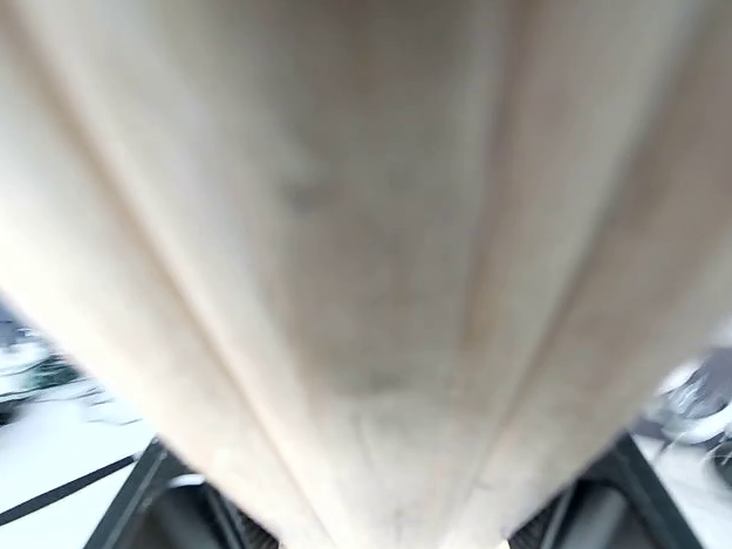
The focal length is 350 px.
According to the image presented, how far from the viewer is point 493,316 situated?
0.04 meters

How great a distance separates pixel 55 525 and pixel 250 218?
685 millimetres

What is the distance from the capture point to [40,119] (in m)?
0.05

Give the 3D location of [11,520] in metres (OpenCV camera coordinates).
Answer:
(-0.495, 0.342, 0.480)

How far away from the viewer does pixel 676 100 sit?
0.04m

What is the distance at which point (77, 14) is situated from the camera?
0.05 m

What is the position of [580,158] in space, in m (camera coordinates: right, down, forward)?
(0.025, -0.013, 0.041)

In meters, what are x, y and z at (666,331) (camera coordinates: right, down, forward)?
(0.038, 0.007, 0.043)

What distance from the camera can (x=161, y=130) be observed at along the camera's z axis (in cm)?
4.5

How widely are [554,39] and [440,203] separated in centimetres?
2.2

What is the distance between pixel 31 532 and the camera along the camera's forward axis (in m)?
0.46

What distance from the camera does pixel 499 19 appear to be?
0.04 meters

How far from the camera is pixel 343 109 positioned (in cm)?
4.2

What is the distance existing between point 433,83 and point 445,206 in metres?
0.01

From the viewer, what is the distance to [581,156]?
41 mm

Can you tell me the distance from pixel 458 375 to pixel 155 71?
0.171 feet

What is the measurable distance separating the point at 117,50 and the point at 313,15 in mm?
25

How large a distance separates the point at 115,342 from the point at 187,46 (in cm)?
3.6
